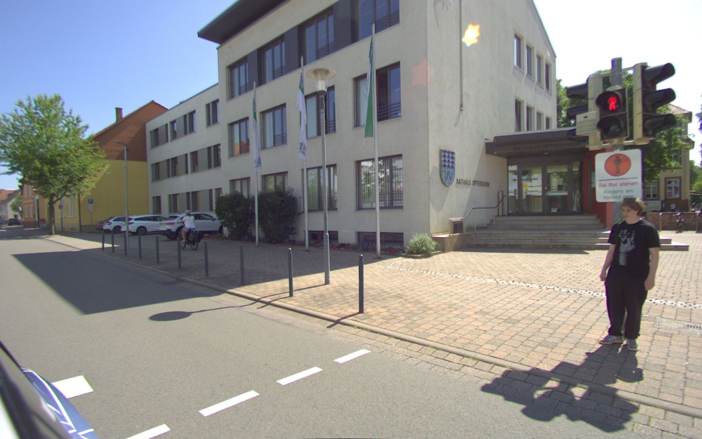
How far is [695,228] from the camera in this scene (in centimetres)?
2104

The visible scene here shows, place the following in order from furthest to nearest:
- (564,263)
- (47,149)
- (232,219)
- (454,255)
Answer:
(47,149) > (232,219) > (454,255) > (564,263)

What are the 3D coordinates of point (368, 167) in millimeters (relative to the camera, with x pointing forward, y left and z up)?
(14589, -901, 1969)

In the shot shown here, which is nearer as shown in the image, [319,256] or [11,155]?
[319,256]

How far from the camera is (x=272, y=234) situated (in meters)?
16.4

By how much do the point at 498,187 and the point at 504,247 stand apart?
4745 millimetres

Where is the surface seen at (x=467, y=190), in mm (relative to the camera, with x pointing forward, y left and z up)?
(14485, -4858, 1095)

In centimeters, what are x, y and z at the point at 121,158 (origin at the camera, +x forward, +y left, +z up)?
(3676, 2252, 590)

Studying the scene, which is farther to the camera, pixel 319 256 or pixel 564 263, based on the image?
pixel 319 256

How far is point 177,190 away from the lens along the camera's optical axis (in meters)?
33.2

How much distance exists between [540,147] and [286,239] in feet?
37.5

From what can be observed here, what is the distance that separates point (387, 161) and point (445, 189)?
248 centimetres

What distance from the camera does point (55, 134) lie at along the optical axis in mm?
29300

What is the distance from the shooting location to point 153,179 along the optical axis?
3727 centimetres

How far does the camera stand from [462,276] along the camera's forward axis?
27.6ft

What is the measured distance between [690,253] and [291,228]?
1432 centimetres

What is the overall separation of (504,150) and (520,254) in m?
5.63

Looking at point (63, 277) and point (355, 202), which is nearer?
point (63, 277)

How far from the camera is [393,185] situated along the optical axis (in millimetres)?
13774

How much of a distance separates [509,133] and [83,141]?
31947 millimetres

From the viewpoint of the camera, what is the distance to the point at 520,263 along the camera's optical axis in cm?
1001

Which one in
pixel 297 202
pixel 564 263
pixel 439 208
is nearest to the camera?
pixel 564 263

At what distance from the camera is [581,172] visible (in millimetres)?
18836
